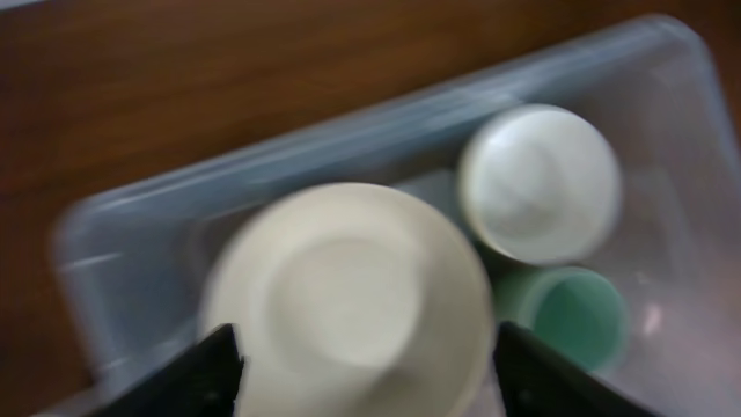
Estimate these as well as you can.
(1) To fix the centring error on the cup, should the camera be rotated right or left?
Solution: right
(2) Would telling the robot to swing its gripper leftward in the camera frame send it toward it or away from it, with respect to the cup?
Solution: away from it
